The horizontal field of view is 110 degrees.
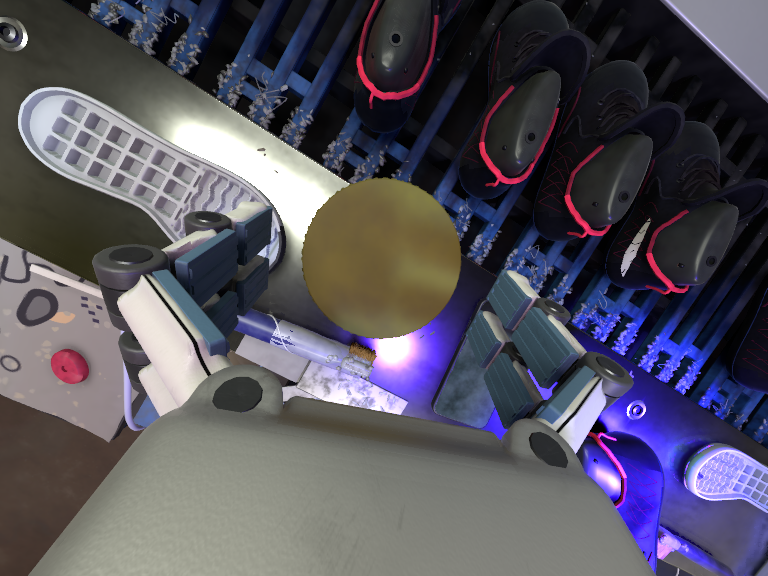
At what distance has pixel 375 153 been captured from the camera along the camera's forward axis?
313mm

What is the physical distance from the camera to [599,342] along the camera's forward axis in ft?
1.15

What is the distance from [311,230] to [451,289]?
87 mm

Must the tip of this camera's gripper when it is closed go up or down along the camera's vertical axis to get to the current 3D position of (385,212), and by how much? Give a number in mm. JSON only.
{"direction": "up", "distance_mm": 37}

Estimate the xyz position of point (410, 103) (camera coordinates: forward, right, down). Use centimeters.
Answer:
(27.3, 2.7, -18.6)

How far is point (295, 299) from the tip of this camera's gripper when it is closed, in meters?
0.18

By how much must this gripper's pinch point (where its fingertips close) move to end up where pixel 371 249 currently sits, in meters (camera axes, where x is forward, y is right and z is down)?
(0.003, -0.006, -0.016)

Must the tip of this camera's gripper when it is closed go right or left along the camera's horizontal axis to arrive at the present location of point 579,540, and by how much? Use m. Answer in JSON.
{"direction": "right", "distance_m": 0.031}

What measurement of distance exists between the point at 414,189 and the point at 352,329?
0.09 m

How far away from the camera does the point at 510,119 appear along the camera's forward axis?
0.24 meters

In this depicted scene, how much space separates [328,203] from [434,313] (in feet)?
0.28

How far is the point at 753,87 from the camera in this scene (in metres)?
0.33

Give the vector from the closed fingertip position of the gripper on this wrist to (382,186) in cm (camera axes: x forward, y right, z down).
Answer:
(-0.1, 0.0, -5.0)

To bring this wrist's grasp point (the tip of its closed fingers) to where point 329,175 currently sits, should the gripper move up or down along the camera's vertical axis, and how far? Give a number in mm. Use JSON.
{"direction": "up", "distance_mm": 115}

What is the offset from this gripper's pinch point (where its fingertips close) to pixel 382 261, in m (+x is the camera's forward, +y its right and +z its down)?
(0.005, 0.000, -0.010)

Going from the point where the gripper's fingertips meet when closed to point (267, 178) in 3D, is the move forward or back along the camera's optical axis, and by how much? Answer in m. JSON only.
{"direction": "forward", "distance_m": 0.134}

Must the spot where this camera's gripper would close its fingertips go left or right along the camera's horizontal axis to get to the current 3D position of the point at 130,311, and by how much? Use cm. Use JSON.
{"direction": "left", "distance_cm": 6.0}

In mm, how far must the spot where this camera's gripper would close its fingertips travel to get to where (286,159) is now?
210

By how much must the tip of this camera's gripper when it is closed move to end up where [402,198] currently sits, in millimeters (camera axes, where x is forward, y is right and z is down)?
(1, 11, -44)

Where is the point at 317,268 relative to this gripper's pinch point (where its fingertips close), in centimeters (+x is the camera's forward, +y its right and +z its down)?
(0.2, -3.6, -0.6)
